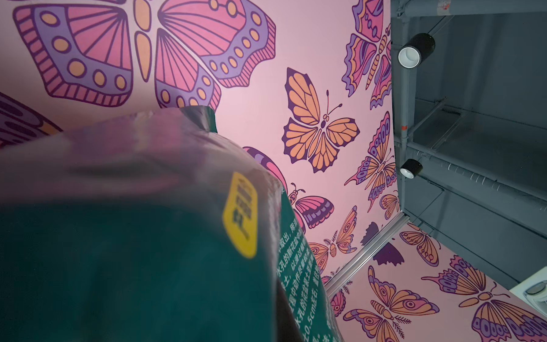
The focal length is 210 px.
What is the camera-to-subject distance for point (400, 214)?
818mm

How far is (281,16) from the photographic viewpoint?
0.261 m

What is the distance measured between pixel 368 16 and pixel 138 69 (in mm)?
360

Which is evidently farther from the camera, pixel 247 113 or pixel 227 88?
pixel 247 113

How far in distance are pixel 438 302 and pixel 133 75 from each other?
0.927m

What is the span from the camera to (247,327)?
6.5 cm

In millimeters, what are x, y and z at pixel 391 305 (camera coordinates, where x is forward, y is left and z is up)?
(707, -383, -411)

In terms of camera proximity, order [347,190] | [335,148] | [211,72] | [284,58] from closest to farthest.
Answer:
[211,72] < [284,58] < [335,148] < [347,190]

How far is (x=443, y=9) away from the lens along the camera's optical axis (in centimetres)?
138.3

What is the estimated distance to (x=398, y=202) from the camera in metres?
0.783

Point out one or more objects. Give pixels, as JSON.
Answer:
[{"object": "fertilizer bag", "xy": [133, 241]}]

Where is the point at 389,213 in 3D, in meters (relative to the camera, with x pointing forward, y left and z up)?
(0.779, -0.417, -0.142)

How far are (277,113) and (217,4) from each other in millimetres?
152

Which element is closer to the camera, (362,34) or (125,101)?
(125,101)

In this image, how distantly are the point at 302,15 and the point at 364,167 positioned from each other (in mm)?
395

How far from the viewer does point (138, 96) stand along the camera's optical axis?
20.6 cm

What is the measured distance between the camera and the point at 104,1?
0.162m

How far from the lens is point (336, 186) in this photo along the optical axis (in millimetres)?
528
